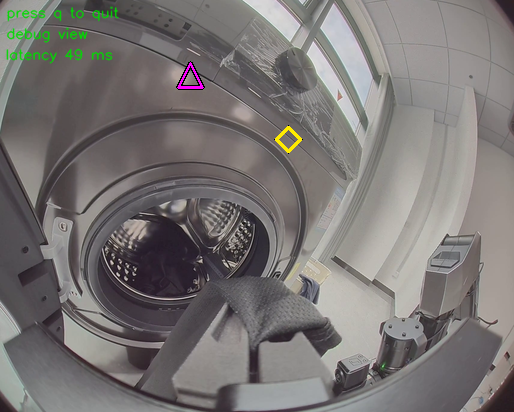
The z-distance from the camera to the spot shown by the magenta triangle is 107 millimetres.
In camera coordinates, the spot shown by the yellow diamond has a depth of 197 millimetres.
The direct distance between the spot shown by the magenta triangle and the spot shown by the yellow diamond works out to 139 millimetres.
